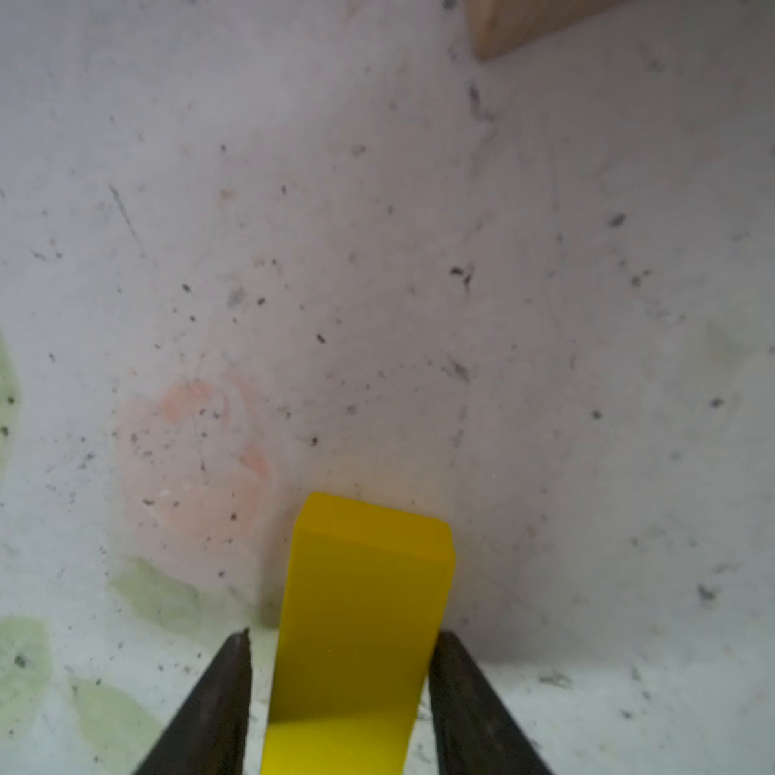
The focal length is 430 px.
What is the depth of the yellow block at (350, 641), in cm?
8.2
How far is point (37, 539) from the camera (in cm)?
10.8
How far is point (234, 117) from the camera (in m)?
0.08
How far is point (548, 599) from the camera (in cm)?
9.2
